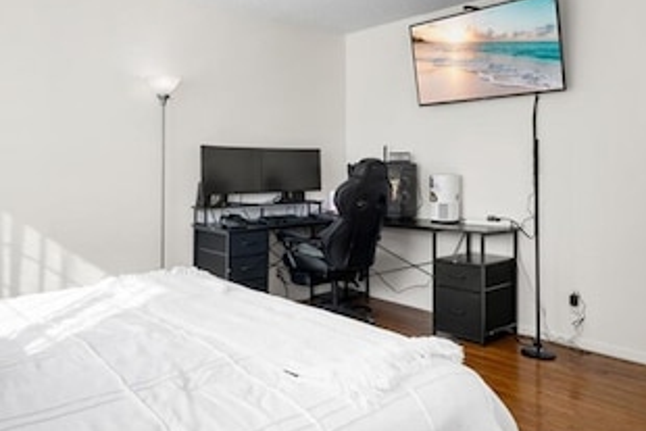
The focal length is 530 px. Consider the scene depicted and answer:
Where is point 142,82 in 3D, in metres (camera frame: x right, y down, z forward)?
(-1.32, -0.98, 3.67)

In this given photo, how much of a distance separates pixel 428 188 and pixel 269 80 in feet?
5.34

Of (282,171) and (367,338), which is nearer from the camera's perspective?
(367,338)

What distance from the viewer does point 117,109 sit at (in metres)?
3.57

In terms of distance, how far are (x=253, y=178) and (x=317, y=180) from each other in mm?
716

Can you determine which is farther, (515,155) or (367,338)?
(515,155)

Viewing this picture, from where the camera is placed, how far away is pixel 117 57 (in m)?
3.53

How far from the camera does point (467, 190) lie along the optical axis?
4.27 meters

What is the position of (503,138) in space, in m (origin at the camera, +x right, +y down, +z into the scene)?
(1.32, -0.60, 4.02)

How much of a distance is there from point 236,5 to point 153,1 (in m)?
0.66

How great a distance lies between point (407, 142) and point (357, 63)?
0.96m

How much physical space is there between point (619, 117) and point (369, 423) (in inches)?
117

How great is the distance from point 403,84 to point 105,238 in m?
2.76

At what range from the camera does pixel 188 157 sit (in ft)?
13.1

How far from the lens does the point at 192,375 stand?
147 cm

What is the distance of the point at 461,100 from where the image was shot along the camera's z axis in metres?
4.14

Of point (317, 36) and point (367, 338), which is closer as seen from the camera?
point (367, 338)

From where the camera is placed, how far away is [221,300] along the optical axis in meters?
2.22

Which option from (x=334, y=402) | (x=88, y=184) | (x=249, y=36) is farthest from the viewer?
(x=249, y=36)

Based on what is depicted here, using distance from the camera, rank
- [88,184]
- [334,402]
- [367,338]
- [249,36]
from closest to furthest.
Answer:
1. [334,402]
2. [367,338]
3. [88,184]
4. [249,36]

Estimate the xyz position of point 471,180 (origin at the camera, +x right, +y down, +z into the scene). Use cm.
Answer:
(114, -30, 423)

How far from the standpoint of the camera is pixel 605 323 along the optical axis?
3622 mm

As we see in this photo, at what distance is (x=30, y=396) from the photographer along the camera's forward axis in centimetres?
130
